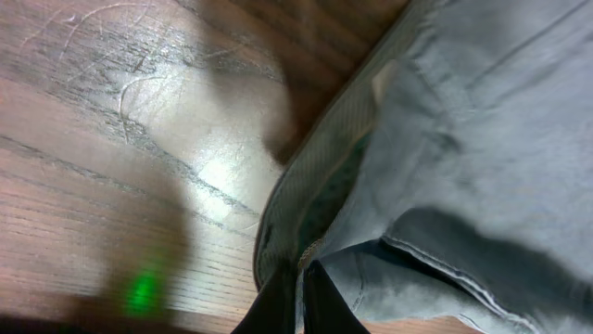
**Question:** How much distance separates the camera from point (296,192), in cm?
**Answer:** About 12.0 cm from the camera.

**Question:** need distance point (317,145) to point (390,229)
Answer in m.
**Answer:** 0.071 m

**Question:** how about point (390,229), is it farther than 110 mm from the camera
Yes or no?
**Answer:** yes

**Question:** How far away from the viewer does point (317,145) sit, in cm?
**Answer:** Point (317,145) sits about 12.0 cm away.

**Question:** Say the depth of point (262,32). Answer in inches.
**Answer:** 4.2 in or so.

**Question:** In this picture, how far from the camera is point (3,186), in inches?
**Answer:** Depth: 4.8 in.

